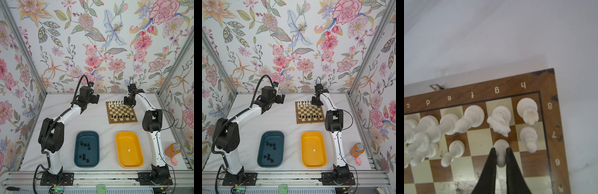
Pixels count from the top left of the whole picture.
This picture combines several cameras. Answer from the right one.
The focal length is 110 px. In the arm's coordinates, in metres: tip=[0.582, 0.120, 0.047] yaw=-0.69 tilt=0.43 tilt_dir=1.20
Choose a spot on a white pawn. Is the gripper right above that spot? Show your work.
White pawn: at (501, 145)
Where the gripper would land: (499, 153)
Error right in the picture ≈ 0.001 m
Error up in the picture ≈ 0.003 m
Picture right, in the arm's axes = (cos(yaw), sin(yaw)) = (cos(-0.69), sin(-0.69)) = (0.771, -0.637)
Picture up, in the arm's axes = (-sin(yaw), cos(yaw)) = (0.637, 0.771)
Move = error right × picture right + error up × picture up = 0.001 × (0.771, -0.637) + 0.003 × (0.637, 0.771) = (0.003, 0.002) m
New position = tip + move = (0.582, 0.120) + (0.003, 0.002) = (0.585, 0.122) m
Distance to move = √(0.003² + 0.002²) = 0.004 m
Lined up (within 0.02 m)? 0.004 < 0.02, so yes
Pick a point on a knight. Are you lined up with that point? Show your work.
Knight: at (500, 121)
Where the gripper would land: (499, 153)
Error right in the picture ≈ 0.003 m
Error up in the picture ≈ 0.031 m
Picture right, in the arm's axes = (cos(yaw), sin(yaw)) = (cos(-0.69), sin(-0.69)) = (0.771, -0.637)
Picture up, in the arm's axes = (-sin(yaw), cos(yaw)) = (0.637, 0.771)
Move = error right × picture right + error up × picture up = 0.003 × (0.771, -0.637) + 0.031 × (0.637, 0.771) = (0.022, 0.022) m
New position = tip + move = (0.582, 0.120) + (0.022, 0.022) = (0.604, 0.142) m
Distance to move = √(0.022² + 0.022²) = 0.031 m
Lined up (within 0.02 m)? 0.031 ≥ 0.02, so no
